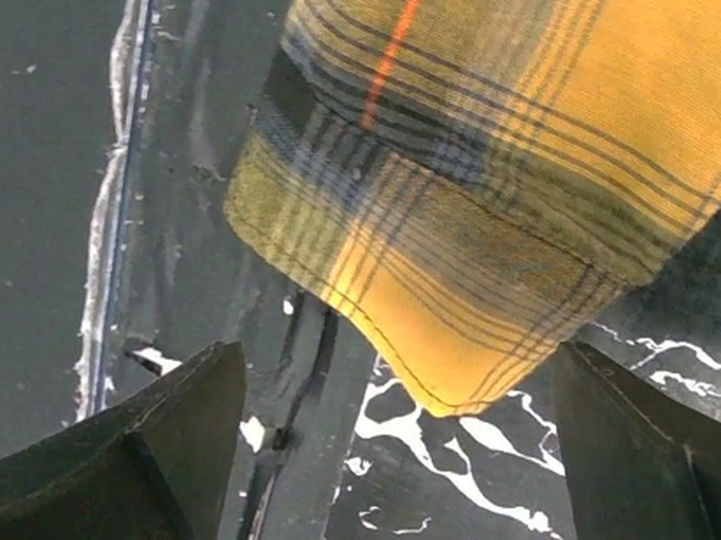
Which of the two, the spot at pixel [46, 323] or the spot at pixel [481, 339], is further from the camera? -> the spot at pixel [46, 323]
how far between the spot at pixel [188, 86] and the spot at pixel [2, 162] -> 3.2 in
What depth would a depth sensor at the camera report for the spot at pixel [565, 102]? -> 5.5 in
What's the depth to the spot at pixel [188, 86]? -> 8.1 in
